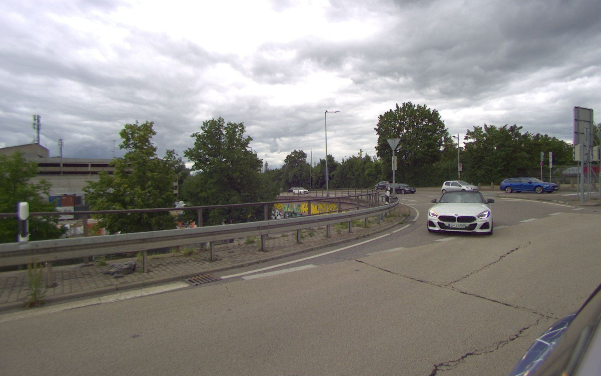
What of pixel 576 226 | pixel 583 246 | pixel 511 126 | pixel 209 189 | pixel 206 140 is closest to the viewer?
pixel 583 246

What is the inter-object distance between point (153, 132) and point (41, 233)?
37.2 ft

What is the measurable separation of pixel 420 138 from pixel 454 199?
52303 mm

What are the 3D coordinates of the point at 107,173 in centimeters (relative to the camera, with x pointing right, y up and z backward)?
(-1460, 83, -2400)

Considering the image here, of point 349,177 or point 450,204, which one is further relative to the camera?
point 349,177

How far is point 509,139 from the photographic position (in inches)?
1761

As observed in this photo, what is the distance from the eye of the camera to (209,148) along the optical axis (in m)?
28.3

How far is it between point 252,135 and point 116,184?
40.0 ft

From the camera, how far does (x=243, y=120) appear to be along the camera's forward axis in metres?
30.0

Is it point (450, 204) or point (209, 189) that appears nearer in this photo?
point (450, 204)

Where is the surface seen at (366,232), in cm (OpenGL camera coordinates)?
(222, -148, -983)

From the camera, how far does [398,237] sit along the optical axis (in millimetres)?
9159

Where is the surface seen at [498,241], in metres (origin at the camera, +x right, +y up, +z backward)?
(5.27, -1.43, -8.12)

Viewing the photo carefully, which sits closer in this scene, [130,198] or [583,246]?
[583,246]

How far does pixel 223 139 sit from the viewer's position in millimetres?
30874

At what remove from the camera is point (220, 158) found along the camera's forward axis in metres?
30.2

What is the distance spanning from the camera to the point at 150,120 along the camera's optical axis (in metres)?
27.2

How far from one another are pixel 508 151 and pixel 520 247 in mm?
45490

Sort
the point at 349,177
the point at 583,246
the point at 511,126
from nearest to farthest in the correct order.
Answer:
the point at 583,246
the point at 511,126
the point at 349,177

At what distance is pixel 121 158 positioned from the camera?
26831mm

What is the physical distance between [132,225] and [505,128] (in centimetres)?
5024

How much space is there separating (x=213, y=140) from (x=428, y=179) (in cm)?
4374

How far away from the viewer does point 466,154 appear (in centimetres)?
5279
